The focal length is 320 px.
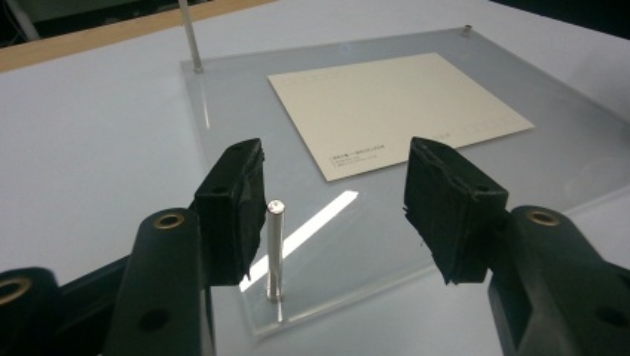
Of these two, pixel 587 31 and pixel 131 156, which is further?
pixel 587 31

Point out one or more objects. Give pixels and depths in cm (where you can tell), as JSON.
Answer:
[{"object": "small stud", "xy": [467, 30], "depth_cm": 39.6}, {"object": "short metal pin", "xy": [275, 251]}]

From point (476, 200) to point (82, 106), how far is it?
0.284m

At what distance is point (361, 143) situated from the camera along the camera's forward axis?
236 millimetres

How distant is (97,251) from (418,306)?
165 millimetres

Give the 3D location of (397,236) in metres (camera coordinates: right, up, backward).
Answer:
(0.047, -0.033, -0.183)

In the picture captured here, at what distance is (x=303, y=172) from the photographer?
213 millimetres

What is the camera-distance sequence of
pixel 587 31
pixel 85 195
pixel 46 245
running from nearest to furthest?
pixel 46 245, pixel 85 195, pixel 587 31

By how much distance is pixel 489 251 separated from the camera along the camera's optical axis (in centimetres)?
7.9

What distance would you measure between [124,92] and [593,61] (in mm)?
483

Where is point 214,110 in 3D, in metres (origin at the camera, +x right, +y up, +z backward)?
(-0.079, 0.053, -0.254)

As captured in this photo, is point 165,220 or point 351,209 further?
point 351,209

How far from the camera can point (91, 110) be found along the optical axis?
244 millimetres

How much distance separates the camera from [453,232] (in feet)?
0.268

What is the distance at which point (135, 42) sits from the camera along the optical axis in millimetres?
324

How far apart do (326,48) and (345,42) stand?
0.027m

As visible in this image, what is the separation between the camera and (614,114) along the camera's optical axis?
0.284 m

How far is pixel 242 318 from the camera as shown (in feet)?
0.485
